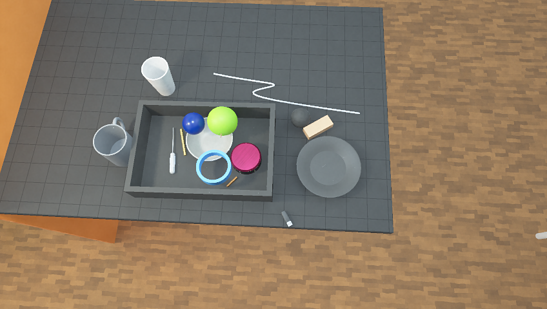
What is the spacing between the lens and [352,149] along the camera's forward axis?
40.86 inches

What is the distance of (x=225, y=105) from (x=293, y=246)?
0.969 meters

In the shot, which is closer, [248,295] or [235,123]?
[235,123]

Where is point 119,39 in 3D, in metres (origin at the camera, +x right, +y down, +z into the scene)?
(-0.492, -0.368, 1.193)

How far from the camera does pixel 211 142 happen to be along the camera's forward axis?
3.498ft

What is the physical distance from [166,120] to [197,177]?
0.205 metres

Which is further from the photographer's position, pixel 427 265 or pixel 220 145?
pixel 427 265

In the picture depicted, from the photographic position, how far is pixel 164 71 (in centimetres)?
109.0

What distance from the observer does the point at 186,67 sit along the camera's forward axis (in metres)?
1.155

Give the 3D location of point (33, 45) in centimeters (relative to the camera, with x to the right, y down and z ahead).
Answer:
(-75.3, -34.3, 117.2)

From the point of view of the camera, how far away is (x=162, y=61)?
1047 mm

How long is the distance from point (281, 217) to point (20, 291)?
1.480 metres

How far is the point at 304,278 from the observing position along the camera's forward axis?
1.728 metres

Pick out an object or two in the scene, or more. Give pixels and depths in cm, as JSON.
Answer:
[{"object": "screwdriver", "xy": [172, 158], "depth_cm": 104.3}, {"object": "mug", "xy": [113, 142], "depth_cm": 106.8}, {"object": "plate", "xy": [328, 167], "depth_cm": 104.0}]

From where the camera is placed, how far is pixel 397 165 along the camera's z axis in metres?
1.893

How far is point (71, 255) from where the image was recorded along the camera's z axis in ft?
5.845

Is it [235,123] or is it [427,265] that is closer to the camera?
[235,123]

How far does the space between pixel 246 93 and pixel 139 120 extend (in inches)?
12.49
